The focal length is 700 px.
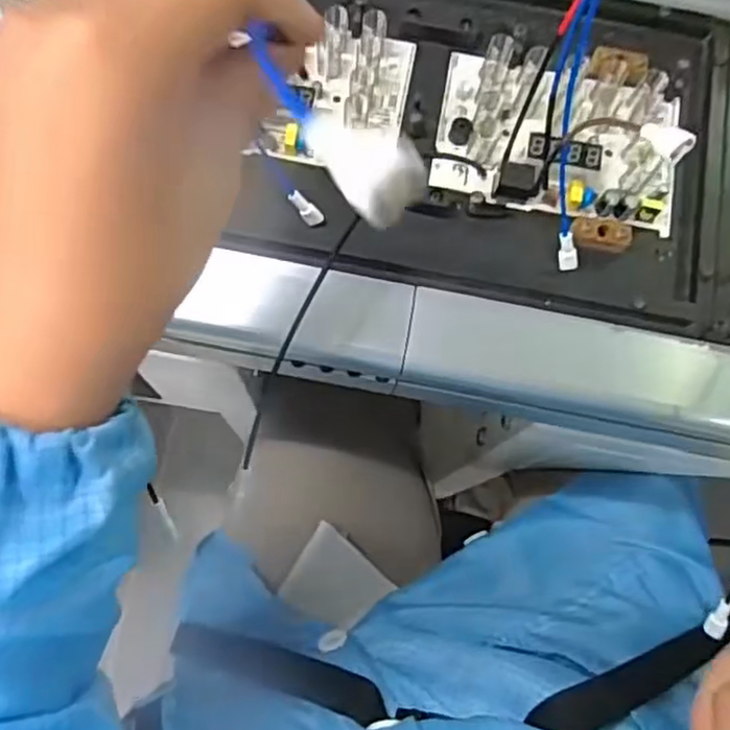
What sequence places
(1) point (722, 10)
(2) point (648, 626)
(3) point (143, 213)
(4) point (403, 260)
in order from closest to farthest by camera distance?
(3) point (143, 213) → (4) point (403, 260) → (1) point (722, 10) → (2) point (648, 626)

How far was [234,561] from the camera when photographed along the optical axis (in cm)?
53.4

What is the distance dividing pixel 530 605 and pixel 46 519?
390 mm

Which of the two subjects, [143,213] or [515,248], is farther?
[515,248]

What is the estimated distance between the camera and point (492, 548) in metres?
0.518

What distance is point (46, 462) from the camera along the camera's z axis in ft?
0.586

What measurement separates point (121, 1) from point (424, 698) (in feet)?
1.243

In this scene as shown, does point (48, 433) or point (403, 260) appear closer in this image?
point (48, 433)

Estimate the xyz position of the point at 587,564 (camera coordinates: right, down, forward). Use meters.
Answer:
(0.169, 0.152, 0.528)

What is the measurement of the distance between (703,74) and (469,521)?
1.413 ft

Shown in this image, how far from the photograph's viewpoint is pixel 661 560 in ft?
1.804

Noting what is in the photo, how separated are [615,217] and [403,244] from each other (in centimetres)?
12.0

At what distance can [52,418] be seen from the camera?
18.0 centimetres

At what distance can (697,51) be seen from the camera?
0.421 m

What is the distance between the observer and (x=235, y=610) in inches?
19.43

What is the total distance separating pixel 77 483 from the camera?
0.187m

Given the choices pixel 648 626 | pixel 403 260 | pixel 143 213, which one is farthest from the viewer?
pixel 648 626

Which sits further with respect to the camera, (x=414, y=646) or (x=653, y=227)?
(x=414, y=646)

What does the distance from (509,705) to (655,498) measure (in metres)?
0.245

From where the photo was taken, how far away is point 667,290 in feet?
1.254

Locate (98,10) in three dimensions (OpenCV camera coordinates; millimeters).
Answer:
(-58, -77, 154)

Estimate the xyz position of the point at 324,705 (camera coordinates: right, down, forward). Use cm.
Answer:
(-2.4, 19.8, 40.1)

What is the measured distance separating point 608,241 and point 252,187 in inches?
7.54
